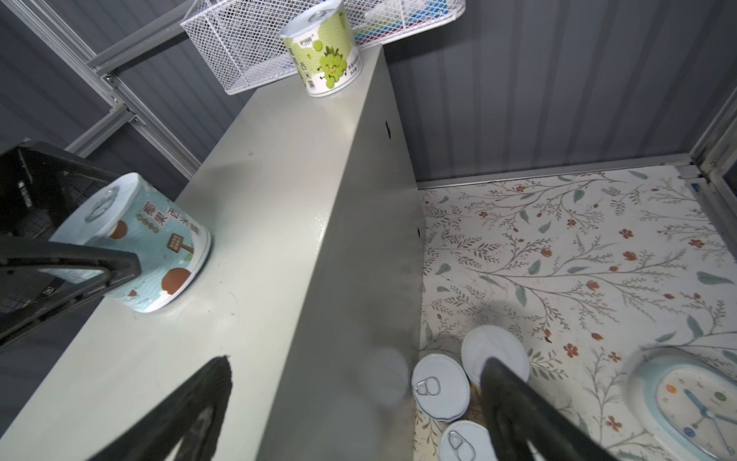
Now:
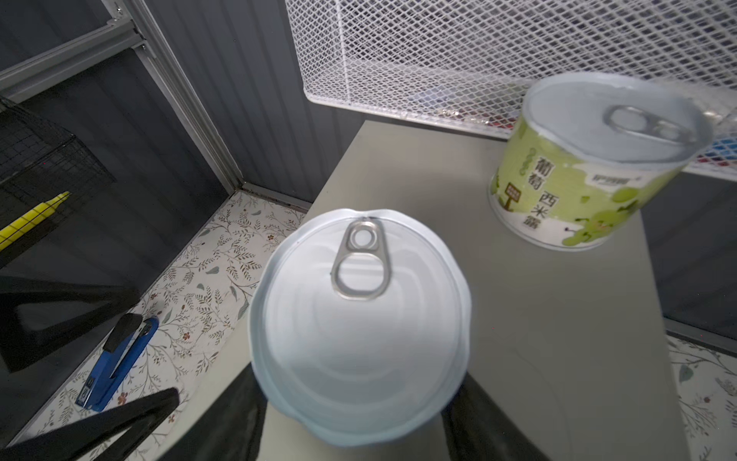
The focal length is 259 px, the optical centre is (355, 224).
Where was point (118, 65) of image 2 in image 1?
[123, 137]
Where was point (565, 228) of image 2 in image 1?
[320, 77]
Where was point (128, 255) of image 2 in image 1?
hidden
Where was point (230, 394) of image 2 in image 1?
on the gripper
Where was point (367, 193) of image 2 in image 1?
[250, 116]
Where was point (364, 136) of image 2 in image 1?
[254, 95]
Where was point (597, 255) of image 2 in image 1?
[348, 87]
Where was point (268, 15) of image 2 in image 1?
[202, 62]
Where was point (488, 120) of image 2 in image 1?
hidden
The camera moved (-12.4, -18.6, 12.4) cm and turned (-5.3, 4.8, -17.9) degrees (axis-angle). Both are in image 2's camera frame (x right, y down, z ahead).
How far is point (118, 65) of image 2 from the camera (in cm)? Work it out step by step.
In image 1: (123, 137)
Lens distortion: small, but non-square pixels can throw off triangulation
Depth ≈ 48.0 cm
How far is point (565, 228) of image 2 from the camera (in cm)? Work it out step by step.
In image 1: (320, 77)
Lens distortion: small, but non-square pixels can throw off triangulation
Depth ≈ 14.2 cm
